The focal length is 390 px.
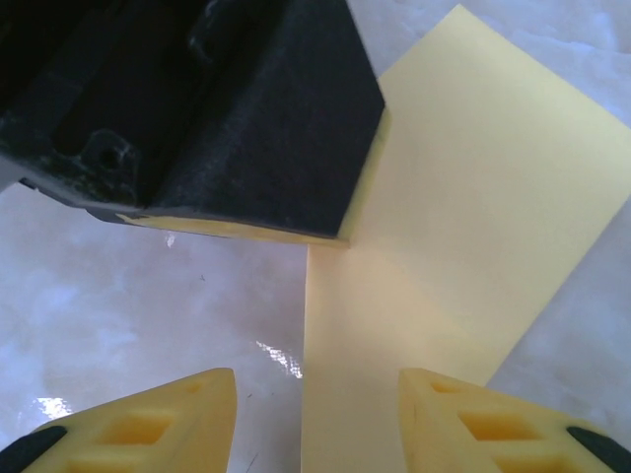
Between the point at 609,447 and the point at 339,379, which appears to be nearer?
the point at 609,447

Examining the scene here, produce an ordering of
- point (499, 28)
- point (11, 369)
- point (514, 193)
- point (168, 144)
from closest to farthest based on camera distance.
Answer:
point (168, 144) → point (11, 369) → point (514, 193) → point (499, 28)

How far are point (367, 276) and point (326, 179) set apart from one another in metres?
0.08

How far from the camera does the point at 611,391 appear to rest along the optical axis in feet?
0.44

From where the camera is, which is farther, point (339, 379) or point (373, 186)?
point (373, 186)

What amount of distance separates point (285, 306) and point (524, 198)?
0.11 metres

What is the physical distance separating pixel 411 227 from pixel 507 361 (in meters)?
0.06

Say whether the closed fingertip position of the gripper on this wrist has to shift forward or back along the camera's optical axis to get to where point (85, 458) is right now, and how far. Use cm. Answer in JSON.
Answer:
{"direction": "back", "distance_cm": 3.6}

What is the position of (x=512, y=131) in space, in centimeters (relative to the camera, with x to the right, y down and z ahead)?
(8.6, -4.8, 16.9)

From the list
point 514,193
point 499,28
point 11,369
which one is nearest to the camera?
point 11,369

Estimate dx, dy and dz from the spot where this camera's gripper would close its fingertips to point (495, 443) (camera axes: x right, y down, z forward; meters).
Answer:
(0.027, -0.004, -0.034)

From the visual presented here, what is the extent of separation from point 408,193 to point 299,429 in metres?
0.10

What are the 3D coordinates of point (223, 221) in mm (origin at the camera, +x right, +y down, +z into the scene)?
(-14, -3, 60)

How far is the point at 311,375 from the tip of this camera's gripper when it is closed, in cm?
4.5

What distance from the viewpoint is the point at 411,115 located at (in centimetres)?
17.0

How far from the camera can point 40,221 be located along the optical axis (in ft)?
0.51

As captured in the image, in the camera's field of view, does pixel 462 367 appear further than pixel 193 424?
Yes

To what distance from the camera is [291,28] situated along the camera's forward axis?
0.06 metres

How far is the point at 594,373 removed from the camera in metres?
0.14

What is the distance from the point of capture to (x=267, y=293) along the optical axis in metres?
0.15

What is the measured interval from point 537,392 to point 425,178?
90mm

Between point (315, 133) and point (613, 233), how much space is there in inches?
5.80

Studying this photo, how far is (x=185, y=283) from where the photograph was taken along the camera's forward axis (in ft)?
0.48

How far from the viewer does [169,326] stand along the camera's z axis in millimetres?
141

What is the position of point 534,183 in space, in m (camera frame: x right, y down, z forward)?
(0.093, -0.024, 0.163)

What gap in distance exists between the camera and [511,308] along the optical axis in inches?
5.70

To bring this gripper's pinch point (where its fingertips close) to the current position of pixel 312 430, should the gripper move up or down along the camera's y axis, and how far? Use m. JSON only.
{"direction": "down", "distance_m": 0.028}
